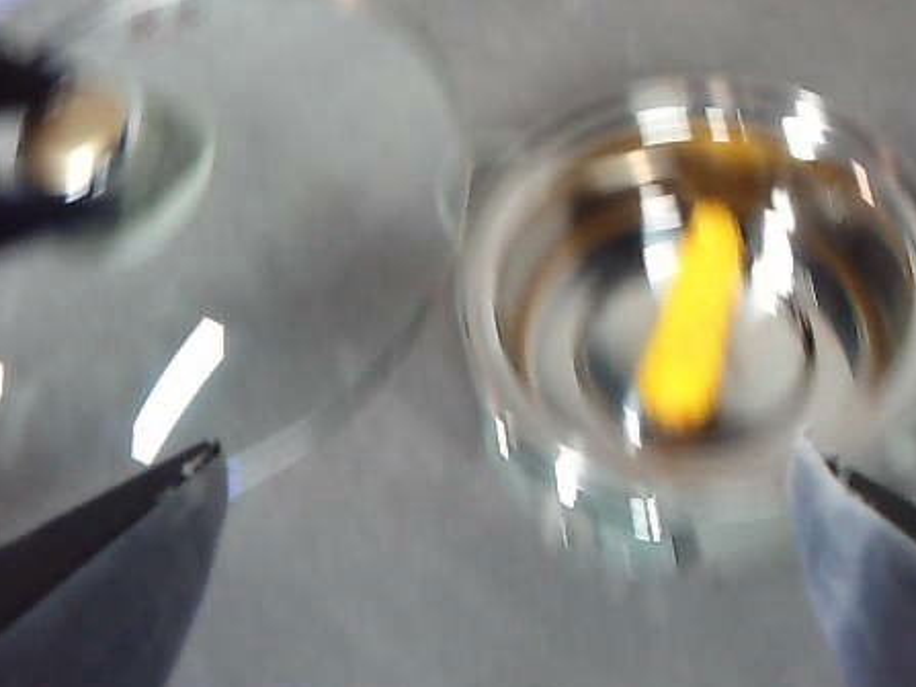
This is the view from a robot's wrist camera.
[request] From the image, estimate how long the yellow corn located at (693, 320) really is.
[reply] 13.6 cm.
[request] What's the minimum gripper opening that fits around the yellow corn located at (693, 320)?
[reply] 4.1 cm.
